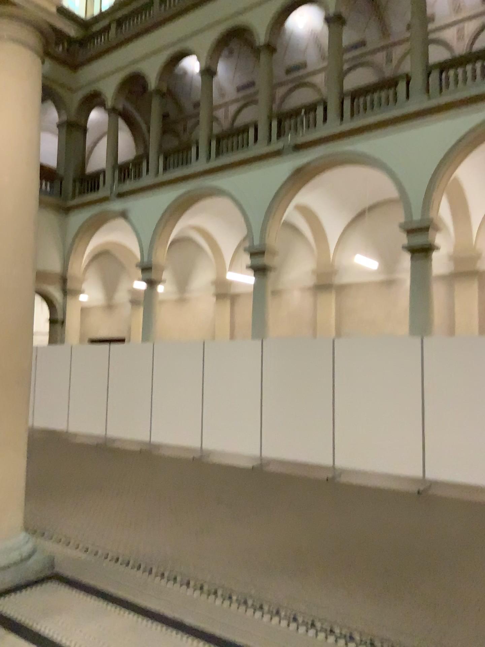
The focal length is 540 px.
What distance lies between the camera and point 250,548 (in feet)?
14.0

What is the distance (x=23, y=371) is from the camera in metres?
3.96

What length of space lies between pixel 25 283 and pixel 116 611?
234 centimetres

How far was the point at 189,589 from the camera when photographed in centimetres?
373

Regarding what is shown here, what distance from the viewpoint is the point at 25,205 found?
4.04m

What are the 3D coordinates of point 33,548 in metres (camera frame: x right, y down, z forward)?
(-1.48, 1.60, 3.81)

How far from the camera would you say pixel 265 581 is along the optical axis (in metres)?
3.82

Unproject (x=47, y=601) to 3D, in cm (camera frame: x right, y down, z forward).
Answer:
(-126, 180, 347)

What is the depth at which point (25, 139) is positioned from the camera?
4051 millimetres

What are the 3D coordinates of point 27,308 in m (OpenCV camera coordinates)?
(-1.60, -0.10, 4.01)

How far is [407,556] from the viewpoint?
4.08 meters

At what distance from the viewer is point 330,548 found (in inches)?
167

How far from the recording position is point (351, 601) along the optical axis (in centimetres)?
359

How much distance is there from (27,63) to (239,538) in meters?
4.10
